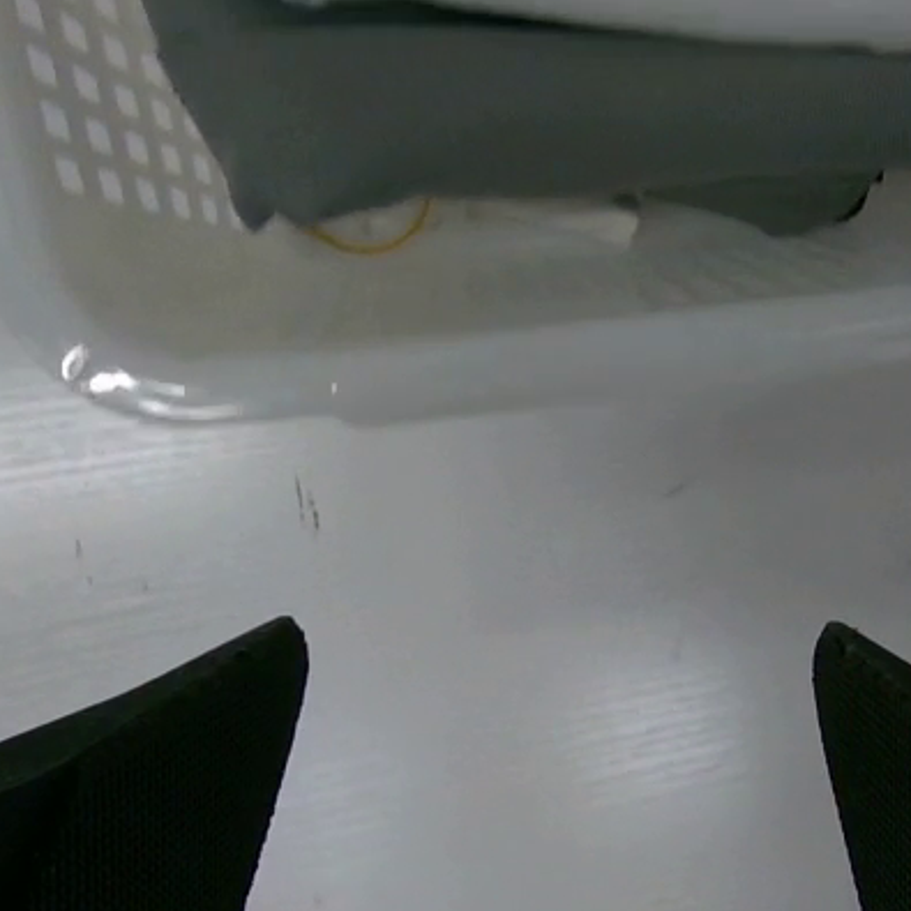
1. To end up at the dark grey cloth at (344, 109), should the white plastic basket at (169, 312) be nudged left or right?
right
2. Does 13 centimeters of forward motion overshoot the white plastic basket at (169, 312), in terms of where the gripper's fingertips end up?
yes
3. From the dark grey cloth at (344, 109), is the white plastic basket at (169, 312) down or up in the frame?
down
